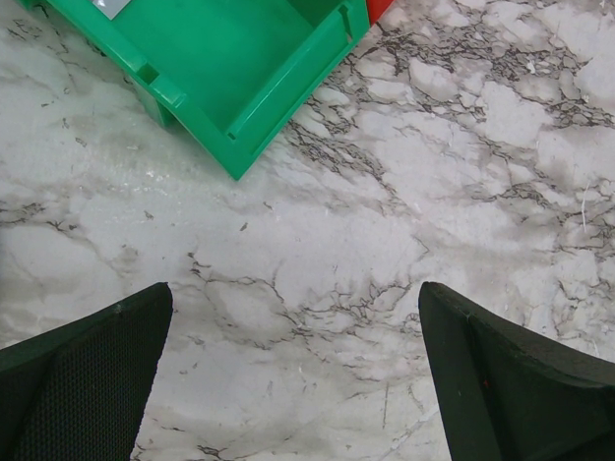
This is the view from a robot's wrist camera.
Camera-to-point at column 20, row 246 range? Use inches. Number only. 9.2
If I drew a straight line from the point at column 333, row 298 to the point at column 21, row 156, how long would it be? Use inches. Number only. 7.8
What's the range from the camera to the point at column 109, row 166? Use inches. Number only. 9.6
Distance between the point at column 179, row 320 and the point at column 109, row 166 please
Use inches. Number only. 3.9
Work out how far the point at column 3, row 201 is from the point at column 20, row 246. Use inches. Number only. 1.0
